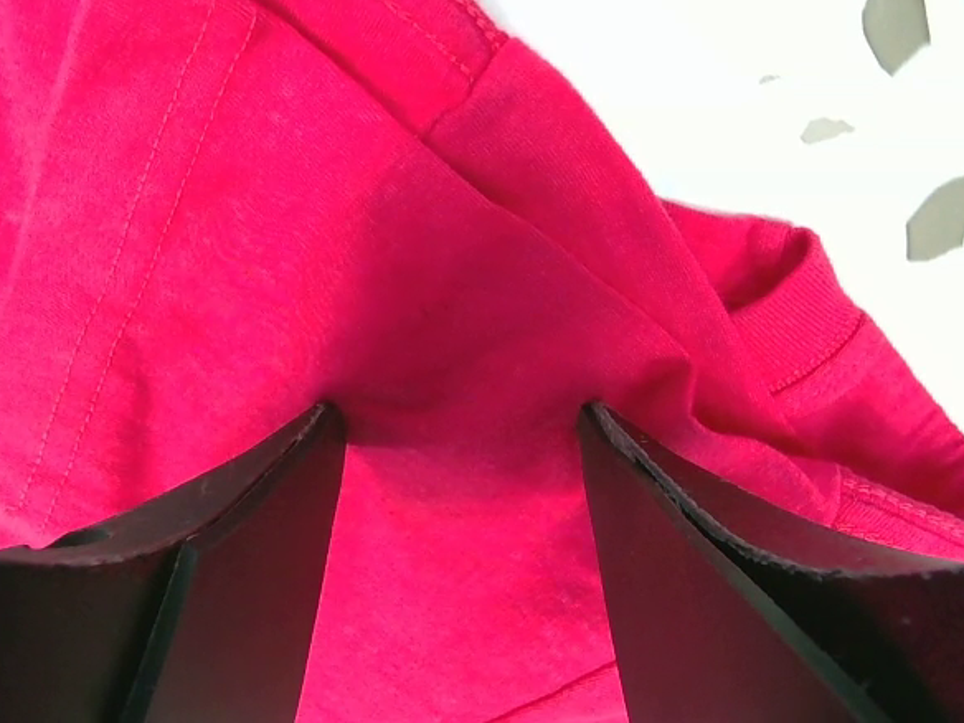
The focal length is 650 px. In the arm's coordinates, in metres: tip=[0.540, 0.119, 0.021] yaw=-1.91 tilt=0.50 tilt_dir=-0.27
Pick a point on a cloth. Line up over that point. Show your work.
Cloth: pixel (250, 177)
Where the gripper would land: (457, 415)
Error right in the picture: about -0.039 m
Error up in the picture: about 0.054 m
Picture right, in the arm's axes = (cos(yaw), sin(yaw)) = (cos(-1.91), sin(-1.91)) = (-0.333, -0.943)
Picture up, in the arm's axes = (-sin(yaw), cos(yaw)) = (0.943, -0.333)
Move = error right * picture right + error up * picture up = -0.039 * (-0.333, -0.943) + 0.054 * (0.943, -0.333) = (0.064, 0.019) m
New position = tip + move = (0.540, 0.119) + (0.064, 0.019) = (0.604, 0.138) m
Length of the move = sqrt(0.064^2 + 0.019^2) = 0.067 m
Lined up before moving (within 0.02 m)? 0.067 >= 0.02, so no
